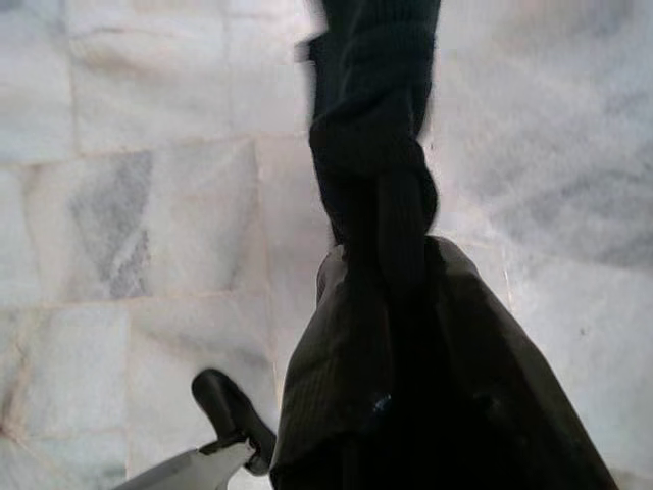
point (394, 78)/point (188, 256) farther from lens: point (188, 256)
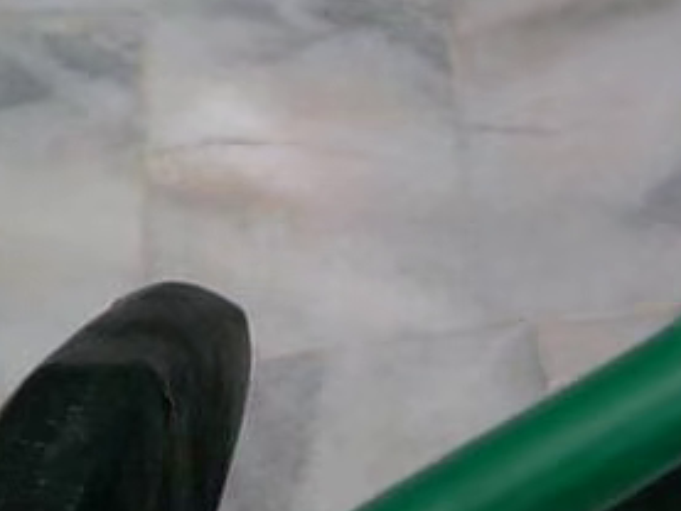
point (370, 28)/the green bar near (674, 413) farther from lens: point (370, 28)
